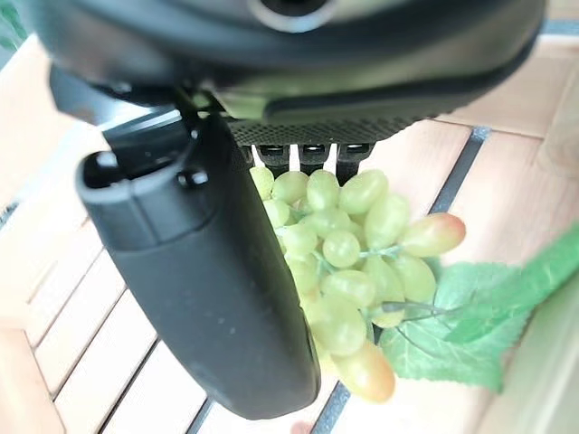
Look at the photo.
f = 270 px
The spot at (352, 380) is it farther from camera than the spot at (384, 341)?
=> no
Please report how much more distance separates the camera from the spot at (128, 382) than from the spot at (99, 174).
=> Roughly 5.4 inches farther from the camera.
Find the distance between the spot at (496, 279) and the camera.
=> I'd estimate 5.7 inches.
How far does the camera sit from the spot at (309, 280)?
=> Estimated at 5.1 inches.
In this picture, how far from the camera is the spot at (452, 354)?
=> About 5.4 inches.
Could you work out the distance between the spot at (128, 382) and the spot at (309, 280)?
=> Somewhere around 6.6 inches.
